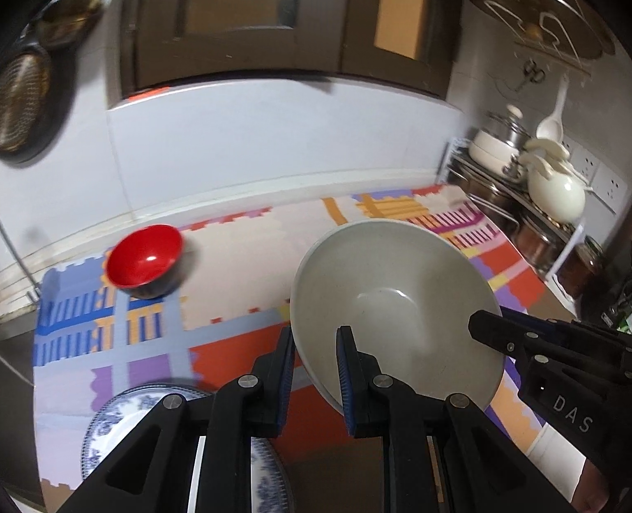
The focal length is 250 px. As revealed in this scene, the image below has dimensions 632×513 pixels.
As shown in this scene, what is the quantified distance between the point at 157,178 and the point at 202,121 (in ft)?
0.39

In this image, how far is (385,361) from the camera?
0.453 feet

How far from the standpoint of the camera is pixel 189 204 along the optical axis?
394 mm

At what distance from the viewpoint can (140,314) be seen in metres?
0.27

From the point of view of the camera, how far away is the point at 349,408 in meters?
0.07

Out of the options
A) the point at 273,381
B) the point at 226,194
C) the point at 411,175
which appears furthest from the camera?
the point at 411,175

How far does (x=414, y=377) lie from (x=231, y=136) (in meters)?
0.40

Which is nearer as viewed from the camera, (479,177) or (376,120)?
(376,120)

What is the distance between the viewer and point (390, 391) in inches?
2.65

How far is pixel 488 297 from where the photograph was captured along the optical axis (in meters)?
0.12

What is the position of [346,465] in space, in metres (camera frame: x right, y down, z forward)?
(0.029, 0.194, 0.175)

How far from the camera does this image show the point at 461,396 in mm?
61

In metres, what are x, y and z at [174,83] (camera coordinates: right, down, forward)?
(-0.223, -0.280, 0.284)

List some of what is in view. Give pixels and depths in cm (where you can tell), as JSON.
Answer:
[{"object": "large white bowl", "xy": [396, 307], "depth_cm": 15.9}, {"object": "white kettle", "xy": [556, 192]}, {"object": "blue-patterned white plate", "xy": [114, 422]}, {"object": "red bowl", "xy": [145, 260], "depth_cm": 31.1}]

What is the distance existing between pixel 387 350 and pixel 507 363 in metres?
0.27

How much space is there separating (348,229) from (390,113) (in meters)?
0.43

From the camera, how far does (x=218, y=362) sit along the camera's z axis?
245 mm

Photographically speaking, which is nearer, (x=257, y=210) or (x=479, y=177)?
(x=257, y=210)
